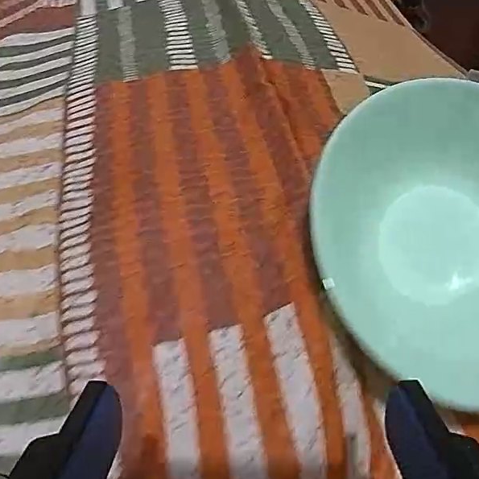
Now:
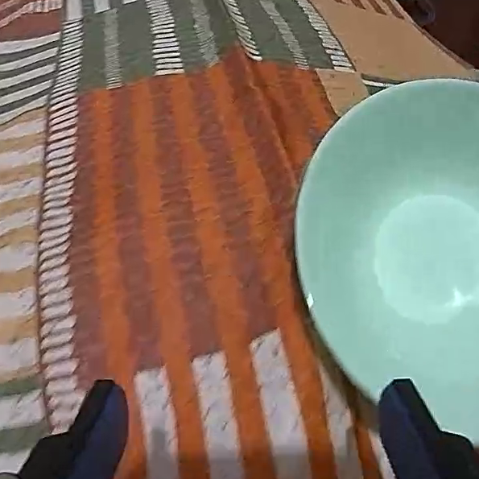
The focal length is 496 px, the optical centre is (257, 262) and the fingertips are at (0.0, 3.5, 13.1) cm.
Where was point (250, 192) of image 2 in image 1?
[262, 181]
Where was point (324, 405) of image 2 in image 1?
[334, 375]
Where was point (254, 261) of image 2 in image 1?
[268, 242]
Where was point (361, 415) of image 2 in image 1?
[368, 385]
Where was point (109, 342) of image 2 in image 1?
[128, 316]
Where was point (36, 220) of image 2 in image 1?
[56, 201]
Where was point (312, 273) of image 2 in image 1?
[326, 254]
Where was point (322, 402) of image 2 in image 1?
[332, 373]
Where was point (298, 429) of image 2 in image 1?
[311, 396]
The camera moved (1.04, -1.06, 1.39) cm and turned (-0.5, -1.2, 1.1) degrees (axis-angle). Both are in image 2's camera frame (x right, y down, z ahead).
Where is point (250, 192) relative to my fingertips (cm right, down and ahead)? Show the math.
Same point in image 1: (262, 181)
Lens distortion: small
Corrected for the turn = (262, 181) rotated by (0.5, 1.2, -1.1) degrees = (271, 176)
Disparity in x = 271 - 250 = 21 px
Pixels from centre = 271 - 257 = 14 px
Depth = (focal length * move right - pixels from centre * move ahead) / disparity = (496 * 1.04 - 14 * 1.39) / 21 = (515.84 - 19.46) / 21 = 496.38 / 21 = 23.6 cm
Right of the camera = (x - centre x) * depth / focal length = (250 - 257) * 23.6 / 496 = -0.3 cm
Down from the camera = (y - centre y) * depth / focal length = (192 - 262) * 23.6 / 496 = -3.3 cm
From the fingertips = (right, down, depth) - fingertips = (-0.3, -3.3, 23.6) - (0.0, 3.5, 13.1) = (-0.3, -6.8, 10.5) cm
Between the fingers? no
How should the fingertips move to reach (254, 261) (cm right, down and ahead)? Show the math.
Same point in image 1: (268, 242)
Lens distortion: small
Corrected for the turn = (268, 242) rotated by (0.5, 1.2, -1.1) degrees = (278, 237)
Disparity in x = 278 - 254 = 24 px
Pixels from centre = 278 - 257 = 21 px
Depth = (focal length * move right - pixels from centre * move ahead) / disparity = (496 * 1.04 - 21 * 1.39) / 24 = (515.84 - 29.19) / 24 = 486.65 / 24 = 20.3 cm
Right of the camera = (x - centre x) * depth / focal length = (254 - 257) * 20.3 / 496 = -0.1 cm
Down from the camera = (y - centre y) * depth / focal length = (261 - 262) * 20.3 / 496 = 0.0 cm
From the fingertips = (right, down, depth) - fingertips = (-0.1, 0.0, 20.3) - (0.0, 3.5, 13.1) = (-0.1, -3.5, 7.2) cm
Between the fingers? no
